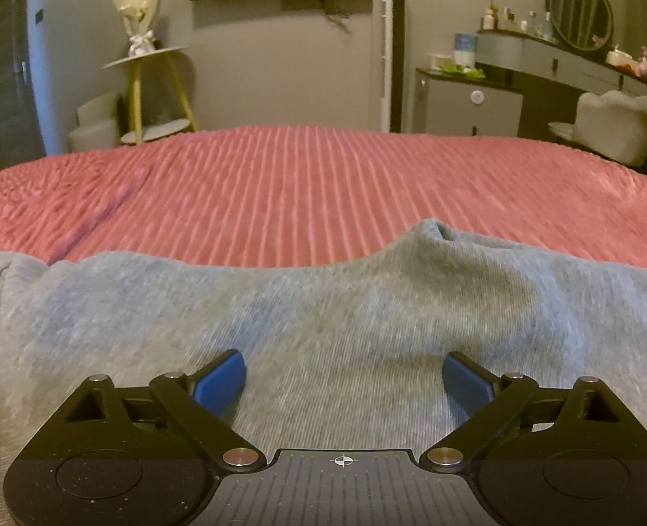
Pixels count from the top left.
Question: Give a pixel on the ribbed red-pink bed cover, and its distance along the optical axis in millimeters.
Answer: (323, 189), 318 millimetres

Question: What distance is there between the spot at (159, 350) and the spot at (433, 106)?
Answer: 1361 millimetres or so.

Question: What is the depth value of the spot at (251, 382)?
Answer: 133 millimetres from the camera.

